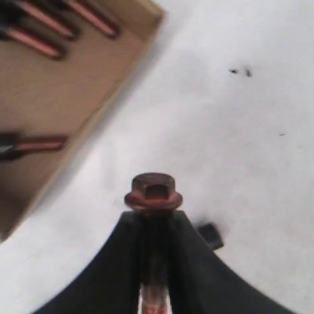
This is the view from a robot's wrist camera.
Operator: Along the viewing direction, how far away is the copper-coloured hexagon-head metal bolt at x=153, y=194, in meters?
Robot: I'd estimate 0.10 meters.
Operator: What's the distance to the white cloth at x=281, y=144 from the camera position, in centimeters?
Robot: Around 24 centimeters.
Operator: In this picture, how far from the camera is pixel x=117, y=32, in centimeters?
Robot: Its depth is about 22 centimeters.
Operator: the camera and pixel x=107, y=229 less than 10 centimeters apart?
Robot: No
